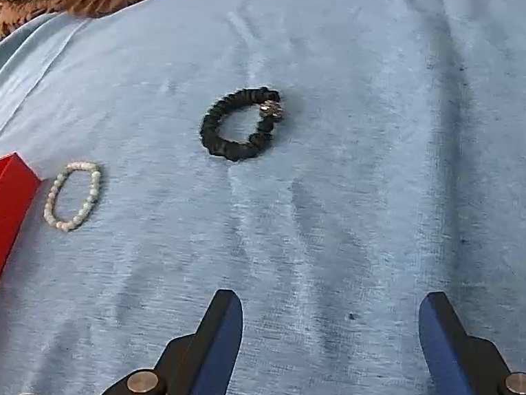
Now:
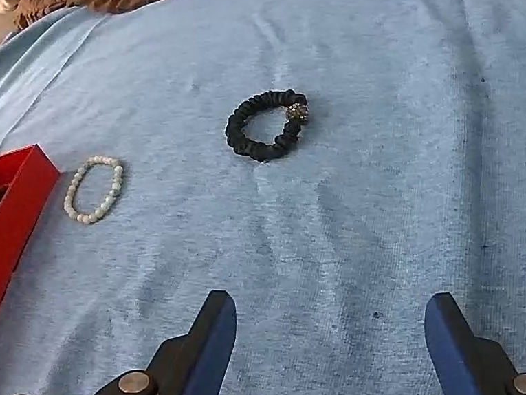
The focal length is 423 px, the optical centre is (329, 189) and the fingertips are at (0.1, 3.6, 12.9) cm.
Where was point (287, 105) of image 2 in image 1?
[260, 102]
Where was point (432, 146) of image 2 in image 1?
[407, 138]
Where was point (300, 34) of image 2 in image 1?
[275, 30]
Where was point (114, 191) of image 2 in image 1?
[92, 197]
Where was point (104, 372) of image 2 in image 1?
[84, 381]
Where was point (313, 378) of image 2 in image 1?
[286, 383]
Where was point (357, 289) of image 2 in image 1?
[331, 289]
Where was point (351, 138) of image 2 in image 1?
[325, 133]
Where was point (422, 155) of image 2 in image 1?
[397, 148]
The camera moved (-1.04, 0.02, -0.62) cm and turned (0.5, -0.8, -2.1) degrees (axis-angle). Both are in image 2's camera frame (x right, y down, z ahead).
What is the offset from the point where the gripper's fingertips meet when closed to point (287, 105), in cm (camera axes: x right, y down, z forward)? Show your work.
Same point in image 1: (260, 102)
Lens distortion: small
With the camera's turn undone = (260, 102) rotated by (-0.5, 0.8, 2.1) degrees = (269, 104)
Disparity in x = 269 - 287 = -18 px
Pixels from centre = 269 - 329 = -60 px
Depth = (focal length * move right - pixels from centre * move ahead) / disparity = (423 * (-1.04) - (-60) * (-0.62)) / (-18) = (-439.92 - 37.2) / (-18) = -477.12 / (-18) = 26.5 cm
Right of the camera: about -2.7 cm
Down from the camera: about -5.4 cm
Offset = (right, down, depth) - fingertips = (-2.7, -5.4, 26.5) - (0.1, 3.6, 12.9) = (-2.8, -9.0, 13.6) cm
Would closing now pinch that exact spot? no
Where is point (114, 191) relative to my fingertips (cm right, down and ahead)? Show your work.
Same point in image 1: (92, 197)
Lens distortion: too large to triangulate
Depth: about 26.3 cm
Right of the camera: about -14.7 cm
Down from the camera: about 0.1 cm
Offset = (right, down, depth) - fingertips = (-14.7, 0.1, 26.3) - (0.1, 3.6, 12.9) = (-14.8, -3.5, 13.4) cm
Would closing now pinch that exact spot? no
